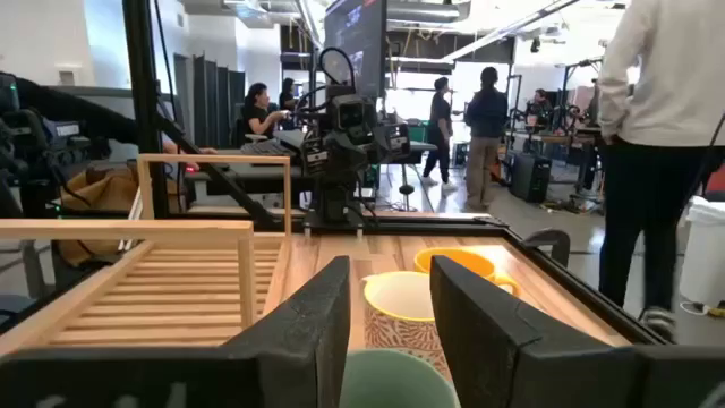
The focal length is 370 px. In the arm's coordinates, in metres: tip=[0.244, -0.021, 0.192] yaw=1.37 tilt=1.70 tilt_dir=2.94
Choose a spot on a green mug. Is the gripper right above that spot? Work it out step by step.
Green mug: at (391, 380)
Going straight down, the gripper lands: below the picture
Offset right in the picture ≈ 0.019 m
Offset up in the picture ≈ 0.117 m
Picture right, in the arm's axes = (cos(yaw), sin(yaw)) = (cos(1.37), sin(1.37)) = (0.199, 0.980)
Picture up, in the arm's axes = (-sin(yaw), cos(yaw)) = (-0.980, 0.199)
Move = offset right · picture right + offset up · picture up = 0.019 · (0.199, 0.980) + 0.117 · (-0.980, 0.199) = (-0.111, 0.042) m
New position = tip + move = (0.244, -0.021) + (-0.111, 0.042) = (0.133, 0.021) m
Length of the move = √((-0.111)² + 0.042²) = 0.119 m
Lined up (within 0.02 m)? 0.119 ≥ 0.02, so no
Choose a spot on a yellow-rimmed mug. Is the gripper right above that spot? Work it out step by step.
Yellow-rimmed mug: at (401, 329)
Going straight down, the gripper lands: below the picture
Offset right in the picture ≈ 0.027 m
Offset up in the picture ≈ 0.140 m
Picture right, in the arm's axes = (cos(yaw), sin(yaw)) = (cos(1.37), sin(1.37)) = (0.199, 0.980)
Picture up, in the arm's axes = (-sin(yaw), cos(yaw)) = (-0.980, 0.199)
Move = offset right · picture right + offset up · picture up = 0.027 · (0.199, 0.980) + 0.140 · (-0.980, 0.199) = (-0.132, 0.054) m
New position = tip + move = (0.244, -0.021) + (-0.132, 0.054) = (0.112, 0.033) m
Length of the move = √((-0.132)² + 0.054²) = 0.143 m
Lined up (within 0.02 m)? 0.143 ≥ 0.02, so no
